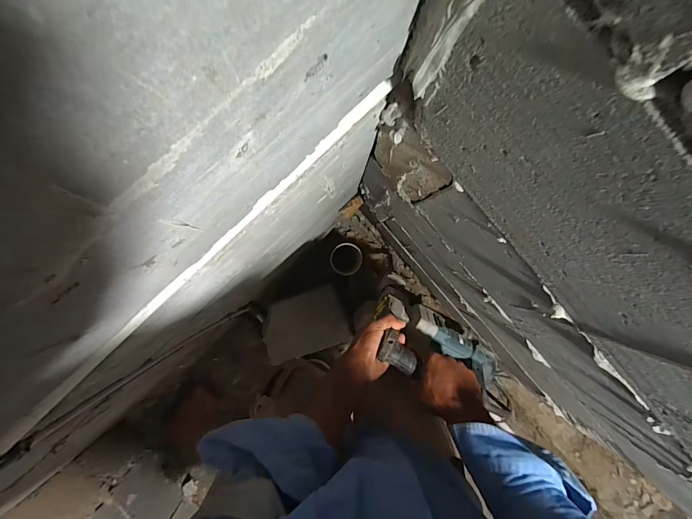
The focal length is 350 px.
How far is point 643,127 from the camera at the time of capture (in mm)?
142

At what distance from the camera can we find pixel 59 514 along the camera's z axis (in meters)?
0.84

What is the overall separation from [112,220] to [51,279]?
0.112ft

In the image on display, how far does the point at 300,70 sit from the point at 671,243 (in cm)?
19.8

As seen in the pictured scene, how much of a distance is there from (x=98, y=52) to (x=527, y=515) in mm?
516

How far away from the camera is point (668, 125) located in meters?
0.13

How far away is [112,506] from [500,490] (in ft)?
3.45

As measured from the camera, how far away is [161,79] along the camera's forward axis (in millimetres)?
96

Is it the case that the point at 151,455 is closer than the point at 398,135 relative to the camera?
No

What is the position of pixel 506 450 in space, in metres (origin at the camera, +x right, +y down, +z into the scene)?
(0.196, 0.234, 0.426)

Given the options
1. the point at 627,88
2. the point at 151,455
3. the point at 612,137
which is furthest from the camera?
the point at 151,455

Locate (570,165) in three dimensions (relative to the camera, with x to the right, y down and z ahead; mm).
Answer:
(123, -52, 191)

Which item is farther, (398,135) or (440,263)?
(440,263)

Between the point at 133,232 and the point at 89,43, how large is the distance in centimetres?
10.3

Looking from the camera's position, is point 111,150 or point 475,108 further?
point 475,108

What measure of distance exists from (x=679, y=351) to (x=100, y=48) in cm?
33.6

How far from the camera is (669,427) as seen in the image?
1.103 ft

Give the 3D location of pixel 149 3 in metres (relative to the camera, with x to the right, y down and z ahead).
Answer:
(-0.043, -0.056, 0.076)

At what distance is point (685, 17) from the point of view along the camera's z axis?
4.12 inches

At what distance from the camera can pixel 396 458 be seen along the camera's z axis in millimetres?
408

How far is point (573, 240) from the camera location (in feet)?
0.80

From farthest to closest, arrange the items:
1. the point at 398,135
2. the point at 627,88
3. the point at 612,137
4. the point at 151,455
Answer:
the point at 151,455, the point at 398,135, the point at 612,137, the point at 627,88

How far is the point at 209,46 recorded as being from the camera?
9.9 cm
